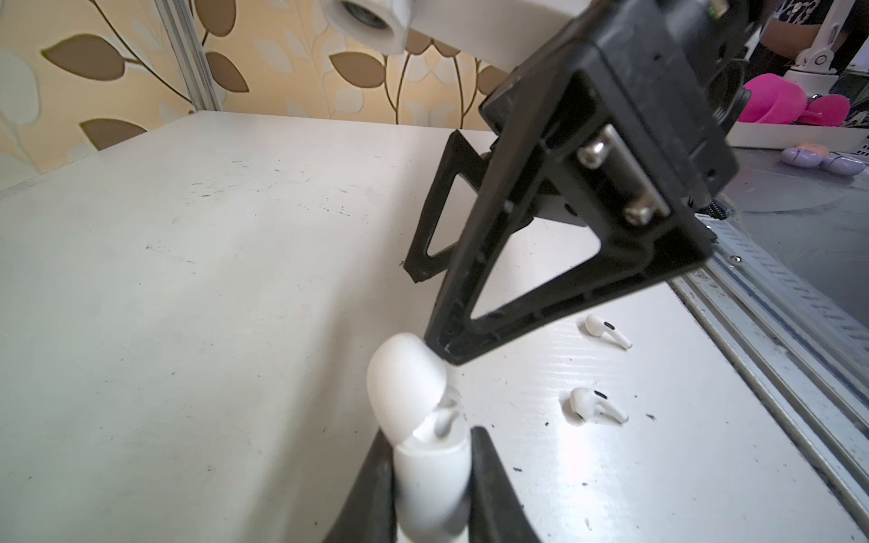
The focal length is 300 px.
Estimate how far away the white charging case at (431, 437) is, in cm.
7.4
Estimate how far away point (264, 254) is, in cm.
28.0
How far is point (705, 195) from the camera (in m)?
0.082
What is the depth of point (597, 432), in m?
0.176
